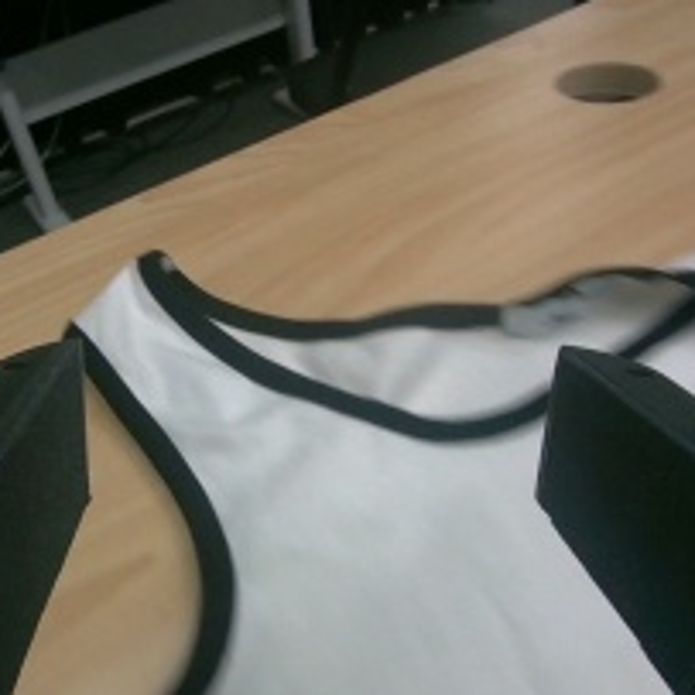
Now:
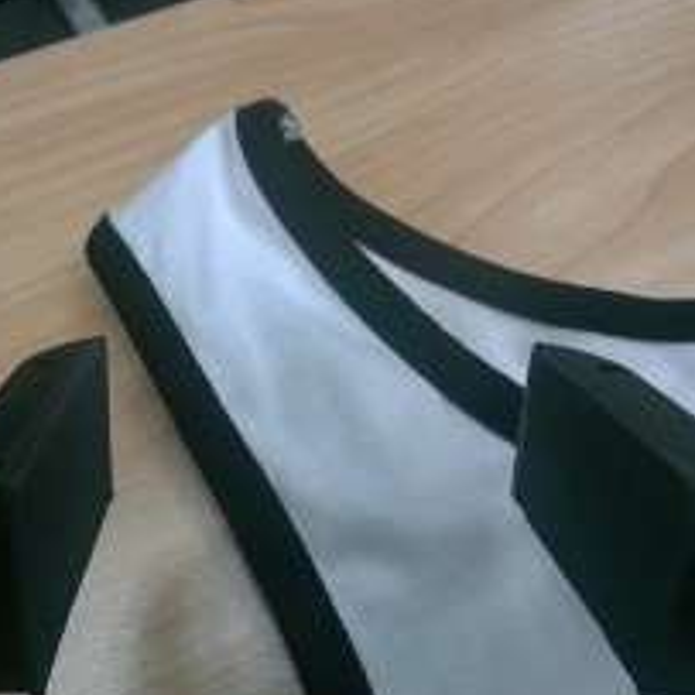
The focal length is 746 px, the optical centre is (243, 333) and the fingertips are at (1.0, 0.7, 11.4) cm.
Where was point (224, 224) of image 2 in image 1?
[136, 319]
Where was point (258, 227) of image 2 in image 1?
[158, 319]
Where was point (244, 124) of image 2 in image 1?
[143, 267]
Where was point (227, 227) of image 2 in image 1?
[139, 320]
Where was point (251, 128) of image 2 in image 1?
[146, 269]
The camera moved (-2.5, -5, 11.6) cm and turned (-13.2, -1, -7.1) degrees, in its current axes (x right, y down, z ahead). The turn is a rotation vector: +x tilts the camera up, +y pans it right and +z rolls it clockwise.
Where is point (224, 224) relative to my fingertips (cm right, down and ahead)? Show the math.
In image 1: (136, 319)
Lens distortion: small
Corrected for the turn = (136, 319) rotated by (13.2, 1, 7.1) degrees = (159, 131)
Parallax in y = 131 - 224 = -93 px
Pixels from centre = 131 - 333 = -202 px
Depth = (focal length * move down - pixels from centre * move ahead) / parallax = (746 * (-5) - (-202) * 11.6) / (-93) = (-3730 - (-2343.2)) / (-93) = -1386.8 / (-93) = 14.9 cm
Right of the camera = (x - centre x) * depth / focal length = (224 - 243) * 14.9 / 746 = -0.4 cm
Down from the camera = (y - centre y) * depth / focal length = (224 - 333) * 14.9 / 746 = -2.2 cm
From the fingertips = (right, down, depth) - fingertips = (-0.4, -2.2, 14.9) - (1.0, 0.7, 11.4) = (-1.4, -2.9, 3.5) cm
Would closing now pinch that exact spot? no
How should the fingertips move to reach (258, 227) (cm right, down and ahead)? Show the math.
In image 1: (158, 319)
Lens distortion: small
Corrected for the turn = (158, 319) rotated by (13.2, 1, 7.1) degrees = (182, 134)
Parallax in y = 134 - 227 = -93 px
Pixels from centre = 134 - 333 = -199 px
Depth = (focal length * move down - pixels from centre * move ahead) / parallax = (746 * (-5) - (-199) * 11.6) / (-93) = (-3730 - (-2308.4)) / (-93) = -1421.6 / (-93) = 15.3 cm
Right of the camera = (x - centre x) * depth / focal length = (258 - 243) * 15.3 / 746 = 0.3 cm
Down from the camera = (y - centre y) * depth / focal length = (227 - 333) * 15.3 / 746 = -2.2 cm
From the fingertips = (right, down, depth) - fingertips = (0.3, -2.2, 15.3) - (1.0, 0.7, 11.4) = (-0.7, -2.9, 3.9) cm
Would closing now pinch that exact spot? no
